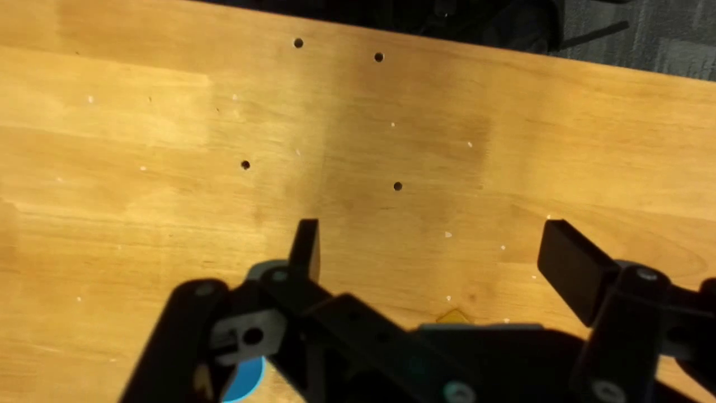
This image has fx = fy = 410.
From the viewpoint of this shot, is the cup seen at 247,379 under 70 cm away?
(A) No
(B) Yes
B
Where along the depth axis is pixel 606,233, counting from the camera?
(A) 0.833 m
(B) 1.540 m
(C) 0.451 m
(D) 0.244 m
C
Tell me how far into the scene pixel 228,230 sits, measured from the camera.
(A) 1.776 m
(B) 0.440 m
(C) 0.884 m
B
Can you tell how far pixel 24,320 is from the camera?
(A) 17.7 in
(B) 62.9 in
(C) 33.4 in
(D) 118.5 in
A
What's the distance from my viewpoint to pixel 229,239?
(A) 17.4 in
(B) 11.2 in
A
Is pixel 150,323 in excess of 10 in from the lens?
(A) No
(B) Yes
B
